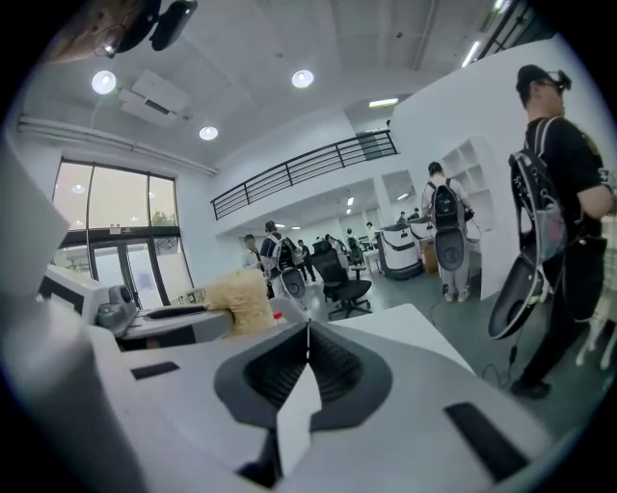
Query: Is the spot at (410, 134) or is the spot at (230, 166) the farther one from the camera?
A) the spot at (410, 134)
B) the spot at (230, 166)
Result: B
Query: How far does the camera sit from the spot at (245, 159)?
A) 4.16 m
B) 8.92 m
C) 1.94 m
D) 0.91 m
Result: A
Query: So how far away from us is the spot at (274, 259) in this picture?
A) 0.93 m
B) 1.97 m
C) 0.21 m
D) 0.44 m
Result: B
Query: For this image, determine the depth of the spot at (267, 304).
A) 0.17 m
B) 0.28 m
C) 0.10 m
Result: A
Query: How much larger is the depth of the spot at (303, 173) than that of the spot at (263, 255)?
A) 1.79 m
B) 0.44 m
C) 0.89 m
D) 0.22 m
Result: A
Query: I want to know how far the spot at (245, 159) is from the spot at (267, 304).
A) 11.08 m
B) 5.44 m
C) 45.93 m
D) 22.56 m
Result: B
